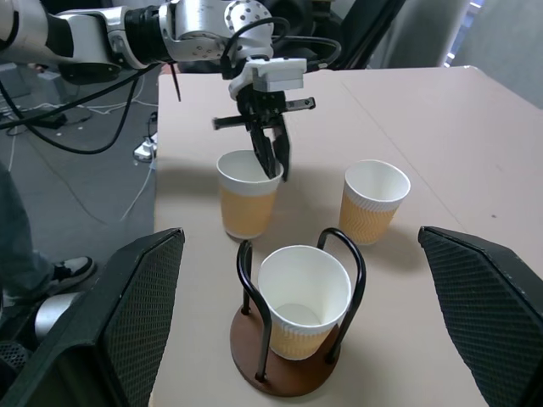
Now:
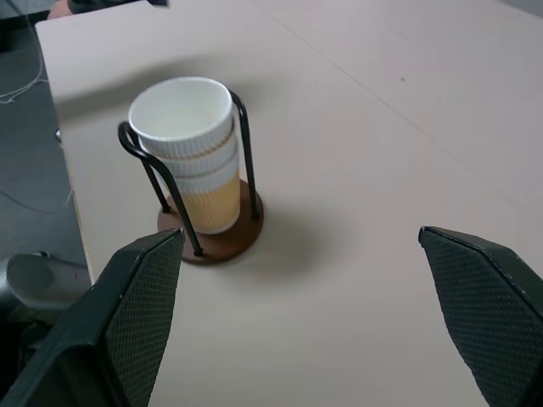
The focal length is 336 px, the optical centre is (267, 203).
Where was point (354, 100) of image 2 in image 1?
hidden
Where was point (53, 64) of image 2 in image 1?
[165, 118]
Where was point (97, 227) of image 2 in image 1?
hidden
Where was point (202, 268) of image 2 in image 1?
[260, 393]
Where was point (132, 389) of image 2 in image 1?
on the gripper
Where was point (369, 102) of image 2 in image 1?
hidden
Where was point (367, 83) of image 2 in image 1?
[462, 223]
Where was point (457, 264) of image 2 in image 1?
on the gripper
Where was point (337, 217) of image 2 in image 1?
[411, 379]
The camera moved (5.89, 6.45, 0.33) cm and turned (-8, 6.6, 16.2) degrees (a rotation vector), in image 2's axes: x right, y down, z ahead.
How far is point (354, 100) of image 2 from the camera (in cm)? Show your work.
In image 1: hidden, so can't triangulate
Depth ~ 44.6 cm
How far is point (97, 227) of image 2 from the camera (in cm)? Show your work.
In image 1: hidden, so can't triangulate
Depth ~ 33.6 cm
